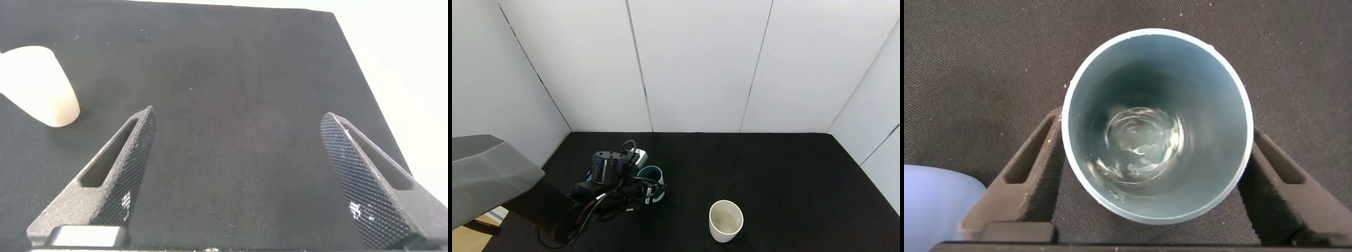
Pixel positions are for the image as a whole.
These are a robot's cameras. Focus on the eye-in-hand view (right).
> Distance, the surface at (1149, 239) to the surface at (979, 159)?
14.3 cm.
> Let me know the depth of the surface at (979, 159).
17.2 cm.
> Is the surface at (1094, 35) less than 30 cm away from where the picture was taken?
Yes.
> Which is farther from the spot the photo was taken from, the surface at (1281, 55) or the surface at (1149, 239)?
The surface at (1281, 55).
